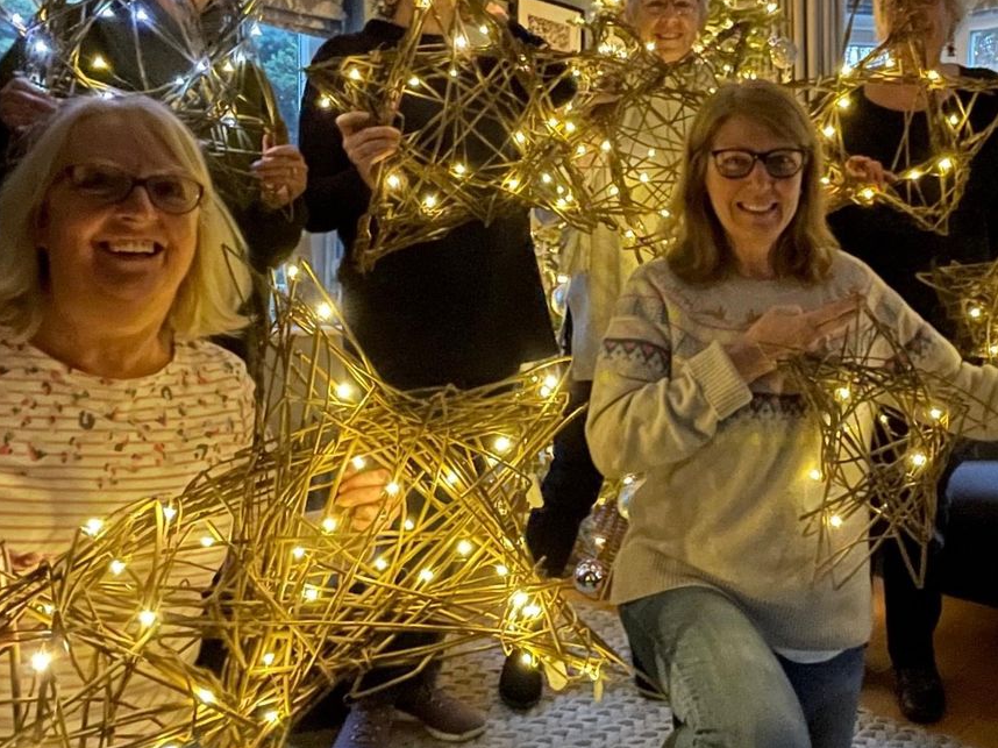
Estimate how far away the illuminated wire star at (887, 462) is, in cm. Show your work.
Opposite edges: (875, 312), (912, 580)
Real size ≈ 32.3 cm
Size in pixels = sqrt((912 - 875)^2 + (580 - 312)^2) = 271 px
Focal length ≈ 1110 px
Depth = focal length * real size / size in pixels = 1110 * 32.3 / 271 = 132.3 cm
